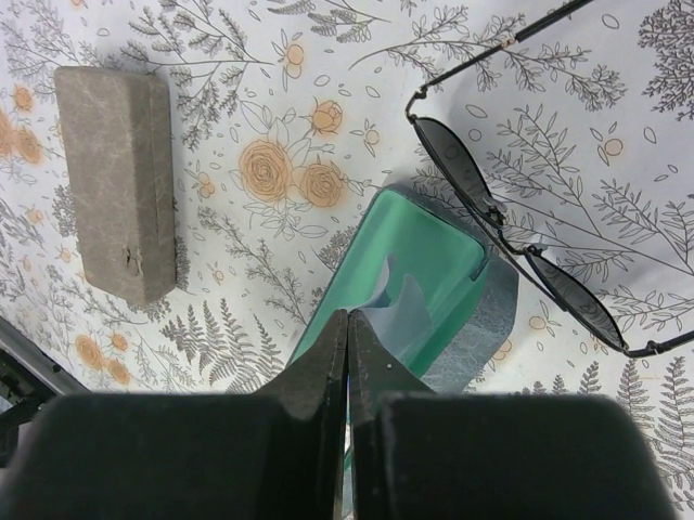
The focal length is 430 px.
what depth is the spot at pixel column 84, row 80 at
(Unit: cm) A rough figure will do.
It's roughly 26 cm from the lens.
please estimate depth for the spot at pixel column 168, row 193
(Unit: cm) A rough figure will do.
Around 30 cm.
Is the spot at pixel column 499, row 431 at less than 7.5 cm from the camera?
yes
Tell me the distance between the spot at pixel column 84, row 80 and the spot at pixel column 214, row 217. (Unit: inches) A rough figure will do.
It comes to 4 in.
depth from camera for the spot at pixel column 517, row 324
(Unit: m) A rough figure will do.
0.24 m.
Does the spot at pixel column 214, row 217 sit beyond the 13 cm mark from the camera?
yes
